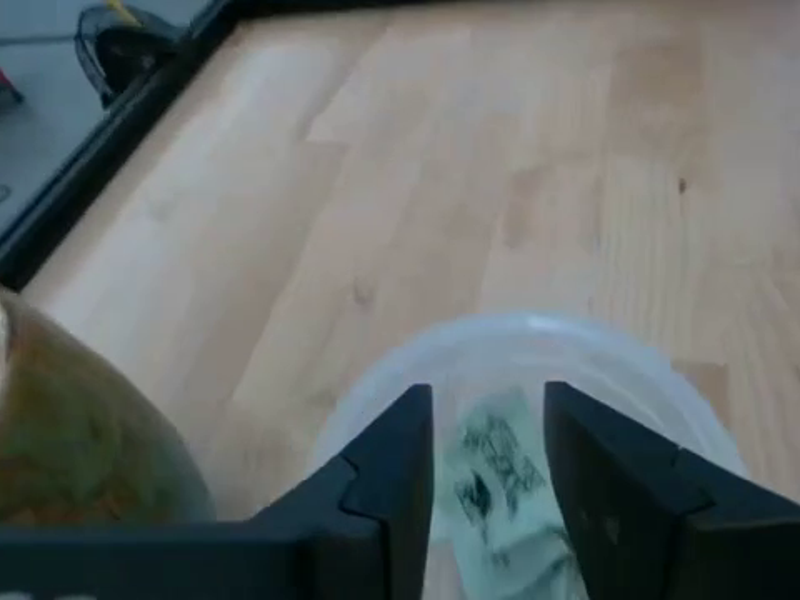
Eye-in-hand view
### What is the depth value of the mug at (39, 444)?
From the viewpoint of this photo, the mug at (39, 444) is 4.0 inches away.

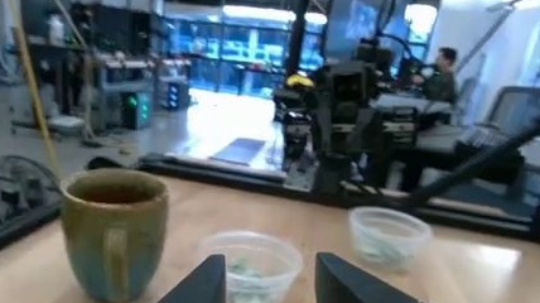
### What is the depth value of the mug at (121, 224)?
From the viewpoint of this photo, the mug at (121, 224) is 13.8 inches away.

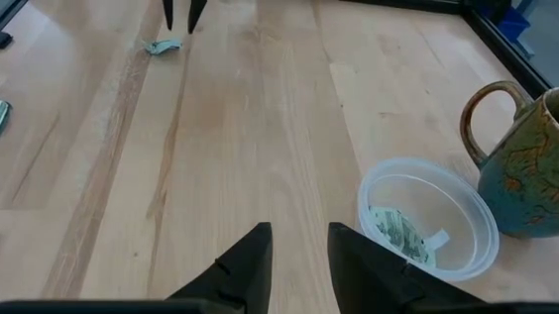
### What is the depth value of the mug at (530, 178)?
From the viewpoint of this photo, the mug at (530, 178) is 9.5 inches away.

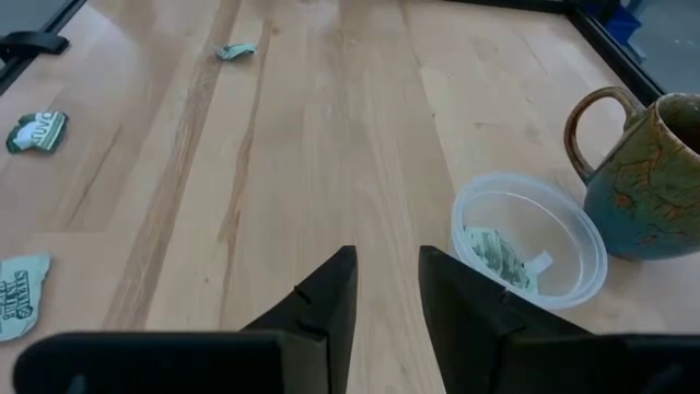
### What is the depth value of the mug at (642, 185)?
From the viewpoint of this photo, the mug at (642, 185) is 9.4 inches away.

